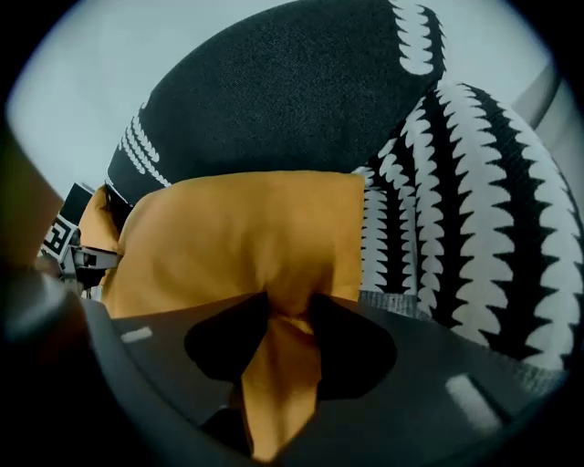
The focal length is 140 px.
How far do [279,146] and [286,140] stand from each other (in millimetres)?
14

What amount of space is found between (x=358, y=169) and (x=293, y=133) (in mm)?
115

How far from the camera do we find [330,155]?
18.6cm

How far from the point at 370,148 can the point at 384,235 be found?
4.90 inches

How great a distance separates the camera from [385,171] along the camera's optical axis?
167 mm

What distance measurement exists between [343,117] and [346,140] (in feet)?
0.10

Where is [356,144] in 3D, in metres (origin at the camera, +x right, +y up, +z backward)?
(0.090, 0.119, -0.162)

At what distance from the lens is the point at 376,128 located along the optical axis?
13.5cm

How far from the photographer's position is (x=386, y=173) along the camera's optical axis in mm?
167

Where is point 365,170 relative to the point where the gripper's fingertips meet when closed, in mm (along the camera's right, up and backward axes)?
(125, 150, -88)

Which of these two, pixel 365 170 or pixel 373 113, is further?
pixel 365 170

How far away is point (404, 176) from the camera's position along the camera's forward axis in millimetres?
139

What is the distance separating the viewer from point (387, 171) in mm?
163

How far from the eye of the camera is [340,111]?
13.1 centimetres

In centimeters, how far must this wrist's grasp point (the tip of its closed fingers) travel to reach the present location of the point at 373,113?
22.3

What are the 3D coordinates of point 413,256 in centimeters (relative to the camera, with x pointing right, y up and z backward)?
(14.7, -3.1, -13.2)

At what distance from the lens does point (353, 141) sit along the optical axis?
0.526 ft

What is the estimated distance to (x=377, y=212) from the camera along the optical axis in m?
0.19

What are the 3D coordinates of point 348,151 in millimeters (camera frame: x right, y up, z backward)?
(82, 114, -175)

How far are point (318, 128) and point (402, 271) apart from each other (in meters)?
0.21

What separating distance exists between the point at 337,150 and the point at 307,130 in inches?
2.00
